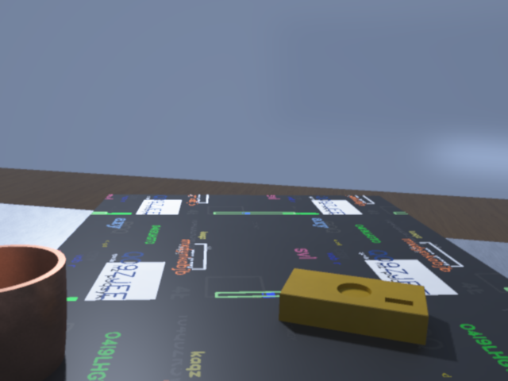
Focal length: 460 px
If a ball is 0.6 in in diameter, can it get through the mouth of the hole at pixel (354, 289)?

Yep.

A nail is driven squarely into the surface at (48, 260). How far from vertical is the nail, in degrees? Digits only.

89

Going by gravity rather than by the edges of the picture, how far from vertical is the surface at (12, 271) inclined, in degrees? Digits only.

2

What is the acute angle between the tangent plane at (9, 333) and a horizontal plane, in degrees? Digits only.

87

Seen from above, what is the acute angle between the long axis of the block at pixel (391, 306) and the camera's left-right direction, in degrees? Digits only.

17

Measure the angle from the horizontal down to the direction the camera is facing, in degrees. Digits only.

12

